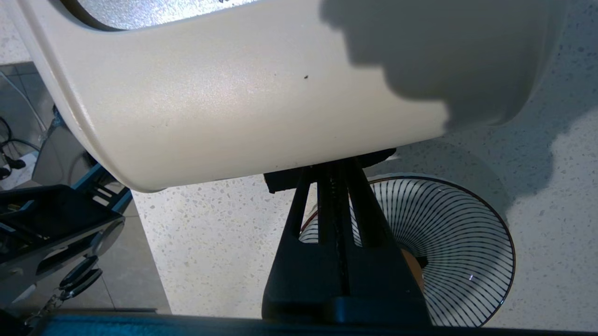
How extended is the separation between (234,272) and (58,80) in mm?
262

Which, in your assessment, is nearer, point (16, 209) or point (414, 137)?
point (414, 137)

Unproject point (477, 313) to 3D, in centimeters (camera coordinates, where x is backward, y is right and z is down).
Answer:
(-26.5, 15.6, 12.8)

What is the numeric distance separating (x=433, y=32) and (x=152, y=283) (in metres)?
1.877

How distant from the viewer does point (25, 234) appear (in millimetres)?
529

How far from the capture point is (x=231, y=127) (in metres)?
0.071

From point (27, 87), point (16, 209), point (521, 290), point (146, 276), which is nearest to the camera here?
point (521, 290)

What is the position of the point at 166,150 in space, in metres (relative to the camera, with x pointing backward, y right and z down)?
(-0.077, -0.034, -0.005)

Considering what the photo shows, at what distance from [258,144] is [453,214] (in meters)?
0.219

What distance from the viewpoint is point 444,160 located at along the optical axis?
0.800 ft

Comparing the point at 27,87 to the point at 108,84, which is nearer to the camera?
the point at 108,84

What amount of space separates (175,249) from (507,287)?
0.298 meters

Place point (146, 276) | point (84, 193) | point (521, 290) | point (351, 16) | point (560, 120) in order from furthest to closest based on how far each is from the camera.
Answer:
point (146, 276), point (84, 193), point (521, 290), point (560, 120), point (351, 16)

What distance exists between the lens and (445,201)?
23.9 centimetres

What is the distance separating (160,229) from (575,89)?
36.0cm

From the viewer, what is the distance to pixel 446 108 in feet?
0.231

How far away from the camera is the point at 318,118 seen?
70 mm

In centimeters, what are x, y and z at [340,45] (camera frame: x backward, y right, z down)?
(-6.3, 0.8, -2.6)

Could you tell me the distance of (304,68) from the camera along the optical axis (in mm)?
64

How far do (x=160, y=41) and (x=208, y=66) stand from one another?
12 millimetres

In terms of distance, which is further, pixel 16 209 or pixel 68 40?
pixel 16 209

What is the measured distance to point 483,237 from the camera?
0.243 meters

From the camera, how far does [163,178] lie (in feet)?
0.278
